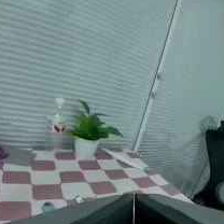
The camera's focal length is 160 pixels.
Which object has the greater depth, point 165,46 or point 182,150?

point 182,150

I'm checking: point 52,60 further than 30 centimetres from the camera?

yes

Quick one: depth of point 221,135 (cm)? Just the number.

130.3

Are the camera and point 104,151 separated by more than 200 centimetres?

no

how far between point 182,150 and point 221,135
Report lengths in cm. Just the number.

45.4

